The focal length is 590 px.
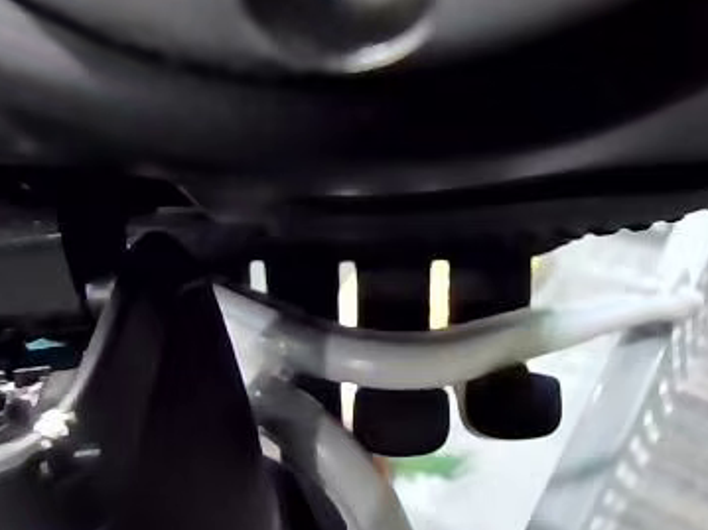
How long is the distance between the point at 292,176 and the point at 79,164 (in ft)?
0.066

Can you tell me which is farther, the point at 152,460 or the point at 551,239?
the point at 551,239

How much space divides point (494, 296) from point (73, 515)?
82 millimetres

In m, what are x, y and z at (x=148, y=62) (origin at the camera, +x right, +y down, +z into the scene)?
(-0.017, -0.016, 0.049)

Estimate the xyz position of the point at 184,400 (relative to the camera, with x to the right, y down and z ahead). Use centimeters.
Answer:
(-1.8, 1.4, 6.0)

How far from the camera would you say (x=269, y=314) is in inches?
3.66

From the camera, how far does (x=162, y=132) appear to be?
0.175 ft

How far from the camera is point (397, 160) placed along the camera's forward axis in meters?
0.060

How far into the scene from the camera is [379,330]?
0.326 ft

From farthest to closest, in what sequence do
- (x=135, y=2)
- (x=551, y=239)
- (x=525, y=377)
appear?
(x=525, y=377), (x=551, y=239), (x=135, y=2)

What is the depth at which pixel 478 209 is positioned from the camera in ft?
0.240

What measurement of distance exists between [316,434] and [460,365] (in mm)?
28

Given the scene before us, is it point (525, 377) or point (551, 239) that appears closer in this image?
point (551, 239)

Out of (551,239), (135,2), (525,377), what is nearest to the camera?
(135,2)

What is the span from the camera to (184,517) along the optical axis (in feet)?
0.192

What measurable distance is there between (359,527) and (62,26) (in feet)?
0.280

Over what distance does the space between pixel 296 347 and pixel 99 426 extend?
0.152 feet

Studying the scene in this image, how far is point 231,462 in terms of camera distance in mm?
68

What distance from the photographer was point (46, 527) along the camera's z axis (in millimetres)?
46

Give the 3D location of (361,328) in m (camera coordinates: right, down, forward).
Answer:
(0.001, 0.011, 0.099)

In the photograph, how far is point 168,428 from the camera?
57 millimetres

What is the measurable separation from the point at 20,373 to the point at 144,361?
1.2 cm

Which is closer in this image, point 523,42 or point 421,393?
point 523,42
